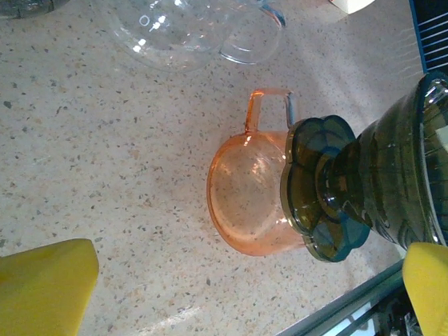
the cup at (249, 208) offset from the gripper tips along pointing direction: 14.8 centimeters
